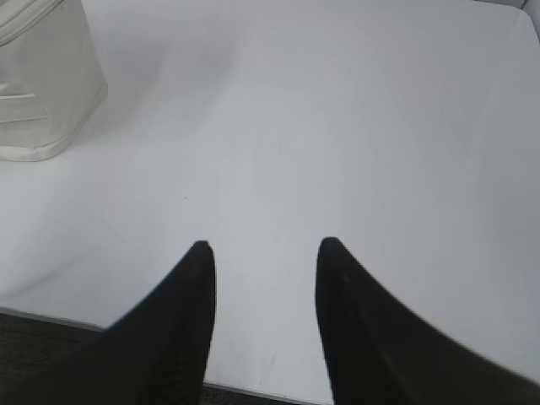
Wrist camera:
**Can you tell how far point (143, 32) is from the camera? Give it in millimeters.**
528 millimeters

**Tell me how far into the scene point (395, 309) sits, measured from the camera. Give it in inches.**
3.2 inches

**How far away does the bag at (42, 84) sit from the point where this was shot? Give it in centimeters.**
34.9 centimeters

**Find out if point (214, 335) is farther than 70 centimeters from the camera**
no

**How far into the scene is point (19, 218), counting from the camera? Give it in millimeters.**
363 millimeters

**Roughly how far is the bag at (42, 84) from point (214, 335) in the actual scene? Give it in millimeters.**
249 millimeters

